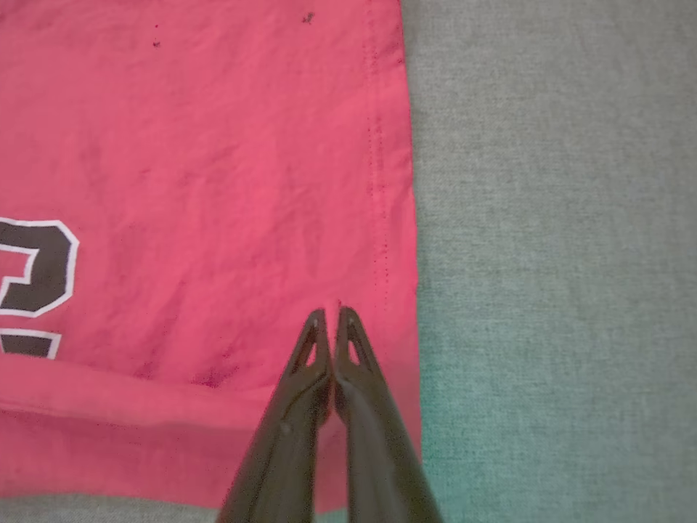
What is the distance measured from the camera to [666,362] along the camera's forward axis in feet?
0.443

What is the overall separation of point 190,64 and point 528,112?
0.150 m

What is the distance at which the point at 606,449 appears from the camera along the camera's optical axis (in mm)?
129

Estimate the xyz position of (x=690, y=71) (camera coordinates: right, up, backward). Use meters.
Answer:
(0.152, 0.085, -0.166)

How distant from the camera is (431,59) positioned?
0.166 m

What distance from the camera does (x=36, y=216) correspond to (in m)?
0.145

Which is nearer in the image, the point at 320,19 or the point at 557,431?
the point at 557,431

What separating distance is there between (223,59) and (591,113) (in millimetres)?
162

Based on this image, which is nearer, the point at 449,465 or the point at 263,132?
the point at 449,465

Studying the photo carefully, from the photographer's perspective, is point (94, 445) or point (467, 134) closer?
point (94, 445)

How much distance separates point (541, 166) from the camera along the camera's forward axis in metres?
0.152

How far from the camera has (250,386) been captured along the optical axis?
4.91 inches

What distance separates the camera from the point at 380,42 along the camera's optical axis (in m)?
0.163

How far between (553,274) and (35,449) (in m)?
0.206

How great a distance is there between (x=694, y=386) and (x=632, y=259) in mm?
52

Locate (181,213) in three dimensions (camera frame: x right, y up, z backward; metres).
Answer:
(-0.068, 0.019, -0.143)

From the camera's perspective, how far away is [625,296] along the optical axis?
0.460ft

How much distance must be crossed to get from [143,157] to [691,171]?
0.752 ft

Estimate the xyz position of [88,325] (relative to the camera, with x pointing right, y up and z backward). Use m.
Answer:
(-0.103, -0.025, -0.132)

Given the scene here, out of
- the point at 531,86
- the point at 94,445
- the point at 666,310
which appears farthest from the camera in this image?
the point at 531,86

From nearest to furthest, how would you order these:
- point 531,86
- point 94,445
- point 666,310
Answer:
point 94,445 → point 666,310 → point 531,86

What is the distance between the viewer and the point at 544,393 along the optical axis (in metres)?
0.132

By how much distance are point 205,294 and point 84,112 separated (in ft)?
0.346
